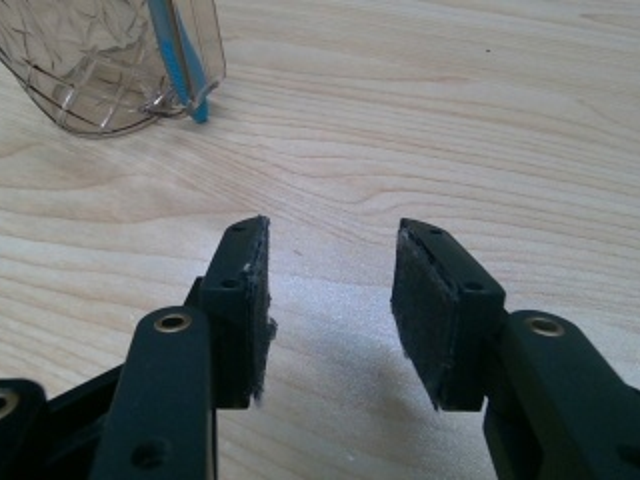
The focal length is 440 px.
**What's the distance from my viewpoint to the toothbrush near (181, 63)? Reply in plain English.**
I'd estimate 0.149 m.

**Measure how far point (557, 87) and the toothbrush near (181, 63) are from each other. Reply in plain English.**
That's roughly 0.151 m.

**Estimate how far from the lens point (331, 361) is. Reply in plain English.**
I'd estimate 0.126 m.

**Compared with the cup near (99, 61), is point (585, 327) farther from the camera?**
Nope

